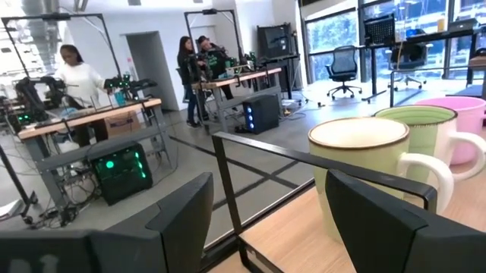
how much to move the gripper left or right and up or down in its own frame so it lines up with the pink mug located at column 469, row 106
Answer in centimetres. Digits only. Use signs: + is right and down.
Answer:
(+32.8, +2.4)
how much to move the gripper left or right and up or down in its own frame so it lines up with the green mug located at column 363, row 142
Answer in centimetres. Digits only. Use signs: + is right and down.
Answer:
(+9.9, +2.6)
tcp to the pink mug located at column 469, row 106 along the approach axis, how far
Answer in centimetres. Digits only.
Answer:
26.7
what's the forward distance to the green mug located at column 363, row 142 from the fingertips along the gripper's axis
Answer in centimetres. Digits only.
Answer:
11.7
